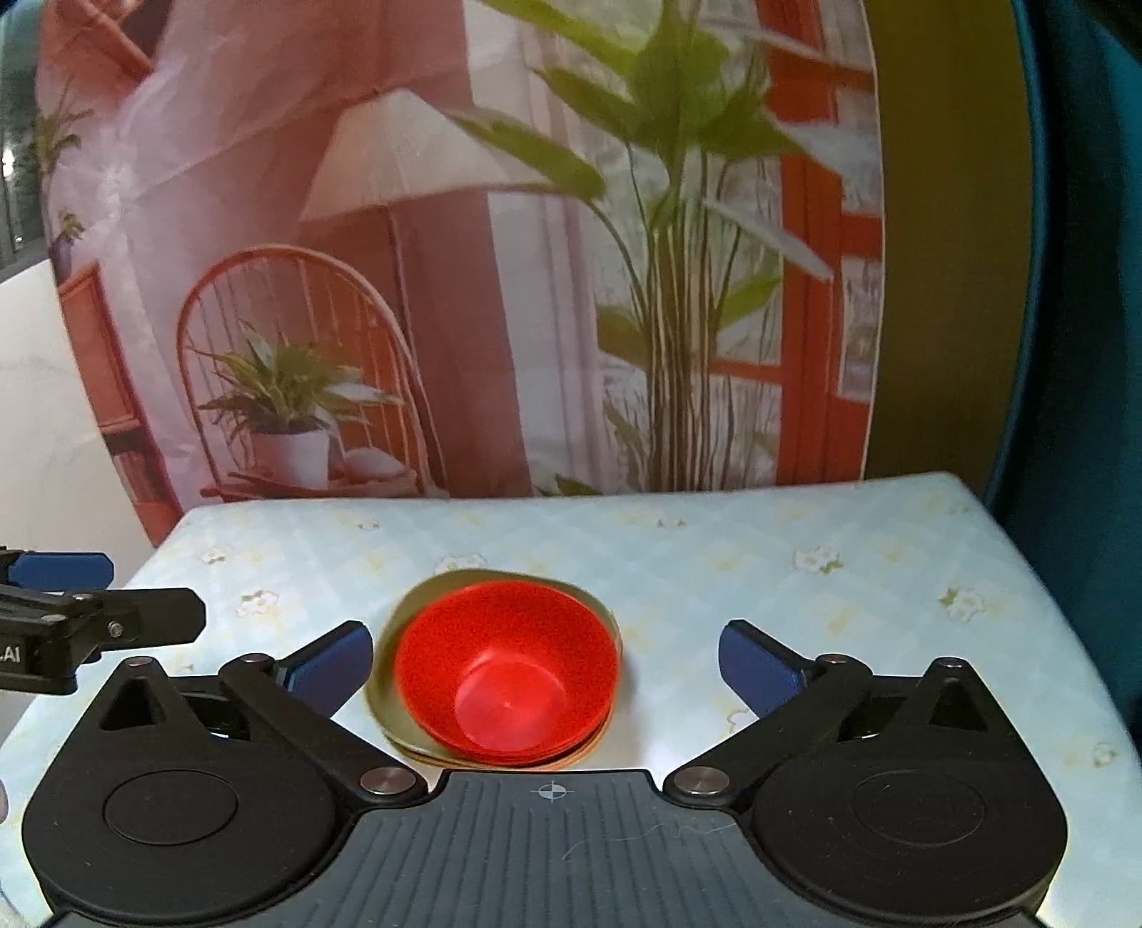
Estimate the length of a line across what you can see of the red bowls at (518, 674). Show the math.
True span ≈ 11.7 cm
Edge pixels: (397, 650), (614, 693)
Span in pixels = √((614 - 397)² + (693 - 650)²) = 221 px
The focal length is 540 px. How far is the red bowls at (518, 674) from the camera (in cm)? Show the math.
Distance from the camera = focal length · true span / span in pixels = 540 · 11.7 / 221 = 28.6 cm
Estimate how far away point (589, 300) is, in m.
0.498
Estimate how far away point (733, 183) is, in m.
0.404
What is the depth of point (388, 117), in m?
0.412
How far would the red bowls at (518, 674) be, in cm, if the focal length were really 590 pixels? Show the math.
Distance from the camera = focal length · true span / span in pixels = 590 · 11.7 / 221 = 31.2 cm
